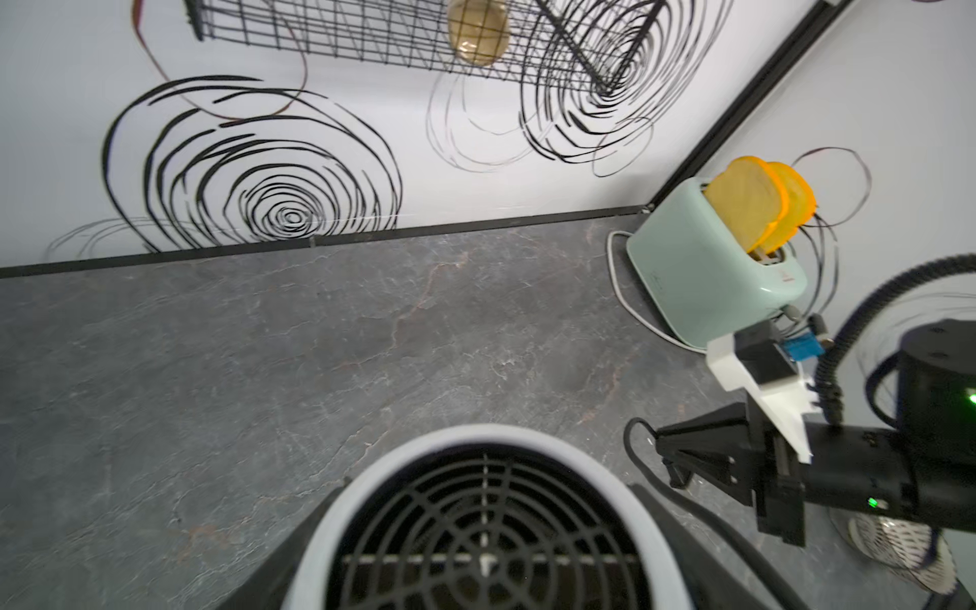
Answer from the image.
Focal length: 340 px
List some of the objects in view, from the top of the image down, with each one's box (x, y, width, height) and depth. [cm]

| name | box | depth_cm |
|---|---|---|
| round yellow object | [704, 157, 85, 96] | 46.4 |
| round yellow object | [759, 162, 57, 92] | 44.3 |
| mint green toaster | [626, 177, 181, 172] | 51.7 |

